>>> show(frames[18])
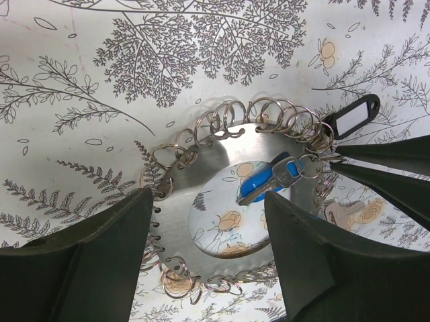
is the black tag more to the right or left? right
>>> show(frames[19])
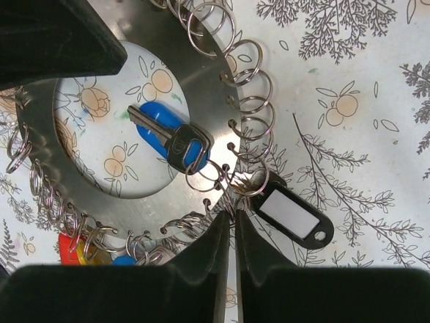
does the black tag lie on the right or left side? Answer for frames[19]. right
